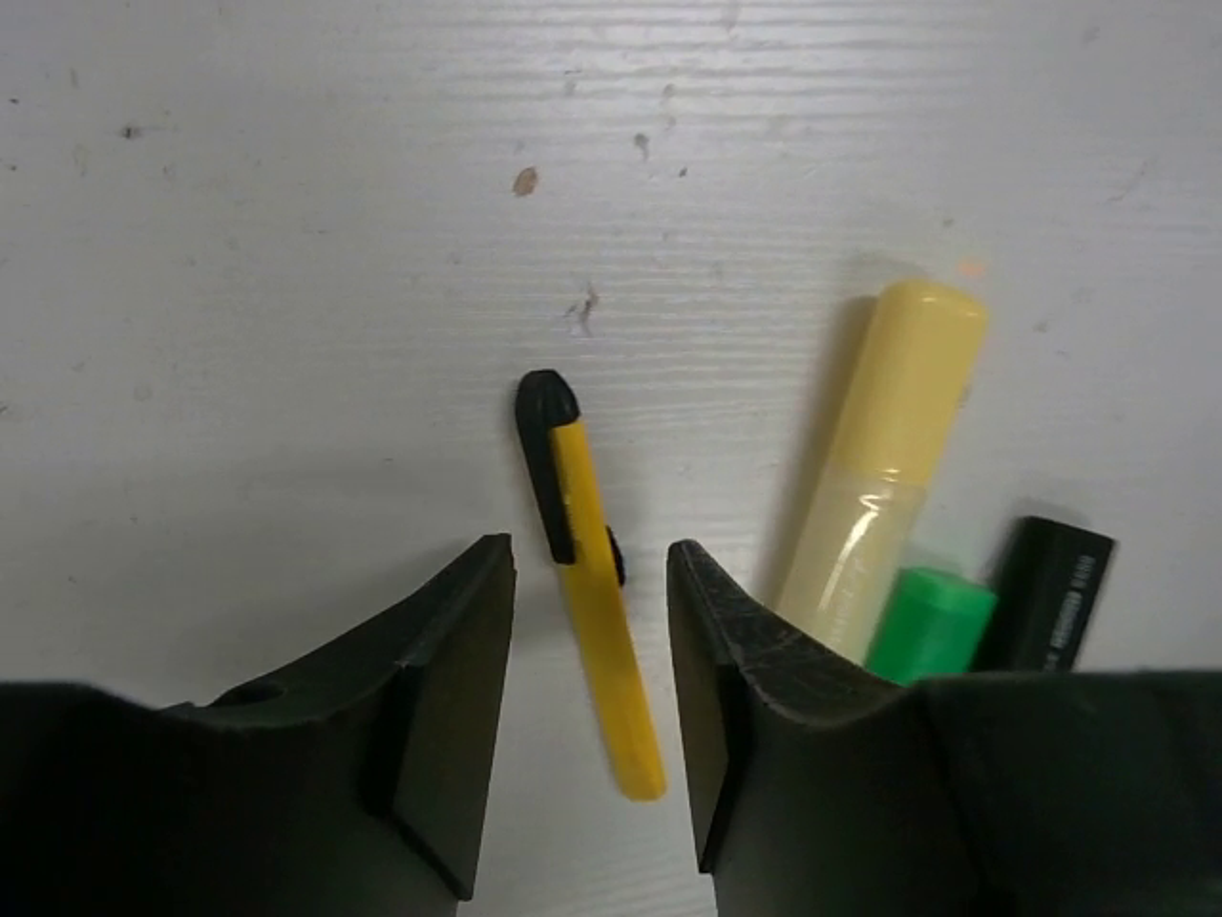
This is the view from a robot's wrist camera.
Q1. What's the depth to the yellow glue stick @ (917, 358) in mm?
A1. 154 millimetres

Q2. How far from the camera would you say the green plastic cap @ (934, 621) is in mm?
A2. 172 millimetres

